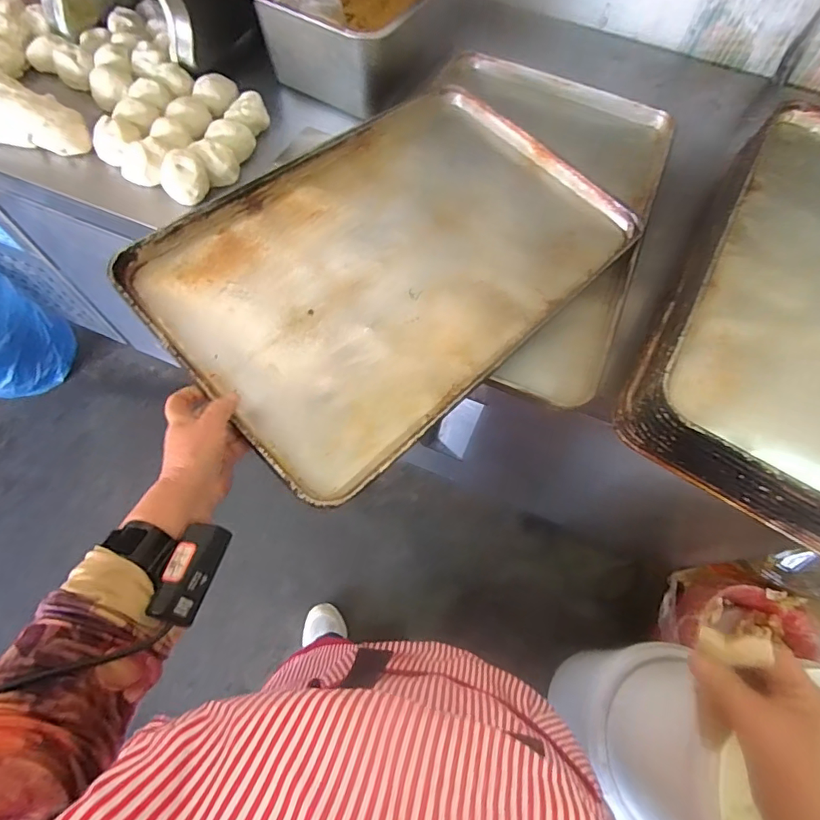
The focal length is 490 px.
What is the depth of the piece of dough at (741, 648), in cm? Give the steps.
Endpoints: (697, 644), (775, 657)
Real span ≈ 5.5 cm
Apparent span = √((775 - 697)² + (657 - 644)²) = 79 px
Depth = focal length × real span / apparent span = 490 × 5.5 / 79 = 34.1 cm
